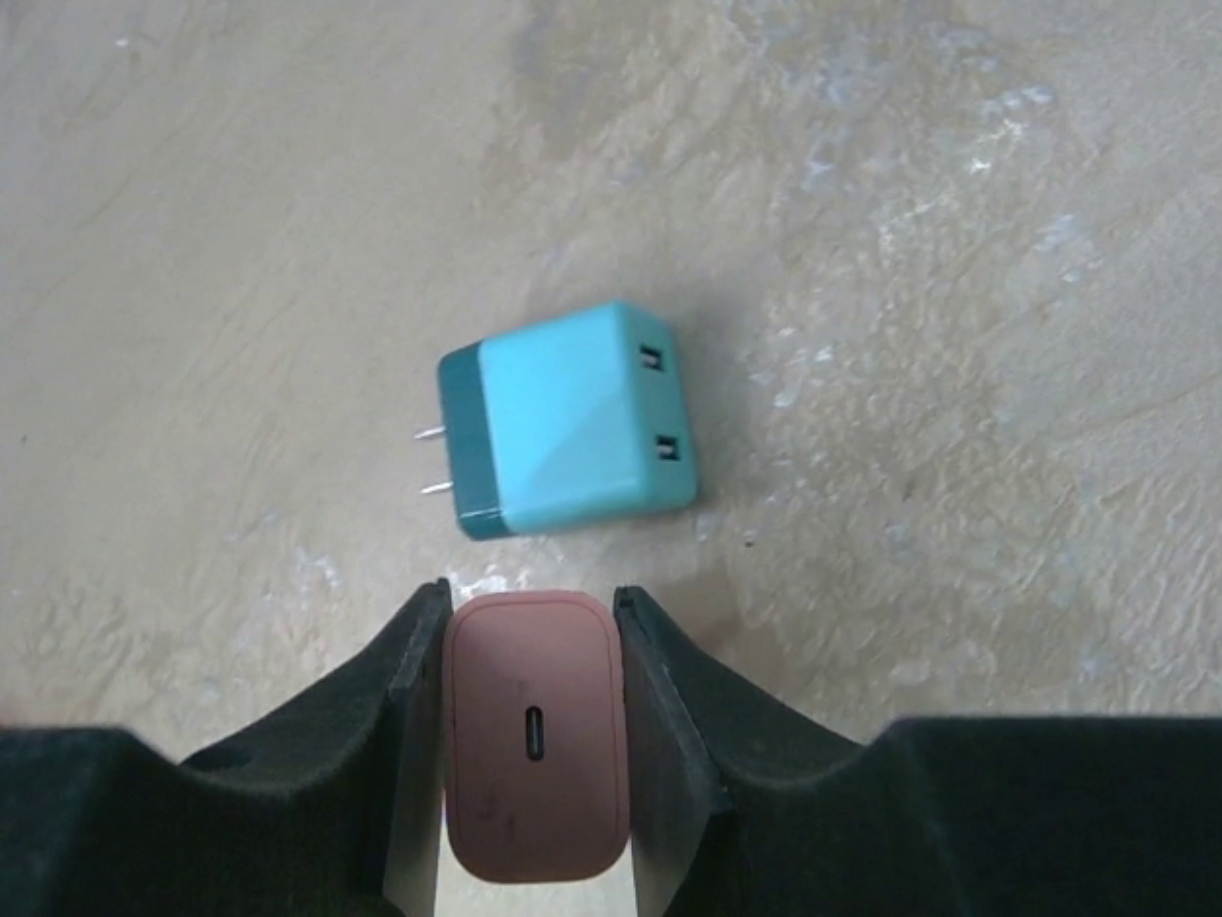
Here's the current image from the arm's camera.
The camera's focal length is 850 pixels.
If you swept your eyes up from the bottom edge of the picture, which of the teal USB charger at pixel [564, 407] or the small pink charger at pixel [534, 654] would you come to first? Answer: the small pink charger
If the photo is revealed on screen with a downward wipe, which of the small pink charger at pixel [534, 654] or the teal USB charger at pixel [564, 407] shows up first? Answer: the teal USB charger
